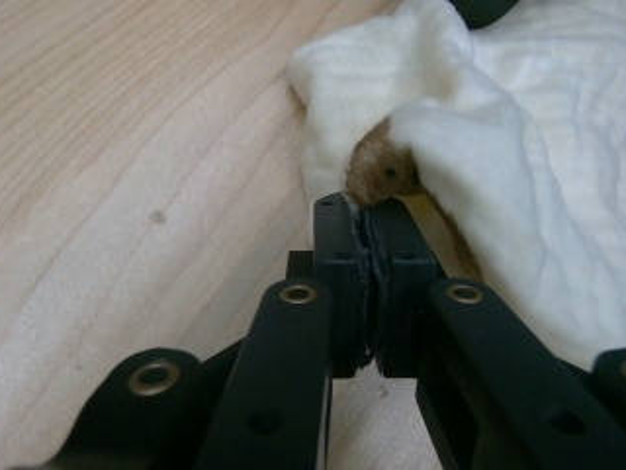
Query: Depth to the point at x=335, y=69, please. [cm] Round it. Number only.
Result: 12
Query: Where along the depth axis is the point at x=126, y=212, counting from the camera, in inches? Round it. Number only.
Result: 5
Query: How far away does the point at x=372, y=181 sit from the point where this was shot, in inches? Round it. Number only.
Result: 4
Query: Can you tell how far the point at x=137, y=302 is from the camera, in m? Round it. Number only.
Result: 0.11
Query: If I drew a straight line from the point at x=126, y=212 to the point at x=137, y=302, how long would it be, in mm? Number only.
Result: 25
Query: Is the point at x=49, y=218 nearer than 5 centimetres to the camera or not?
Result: No
